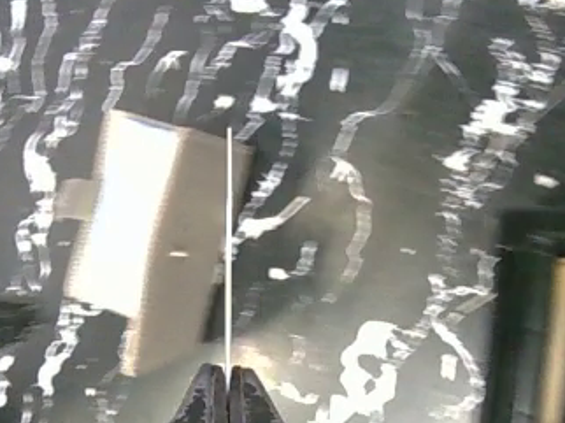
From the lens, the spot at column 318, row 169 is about 33.3 centimeters away.
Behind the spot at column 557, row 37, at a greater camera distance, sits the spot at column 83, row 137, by 8.5 centimeters.
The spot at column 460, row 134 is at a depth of 31.0 centimeters.
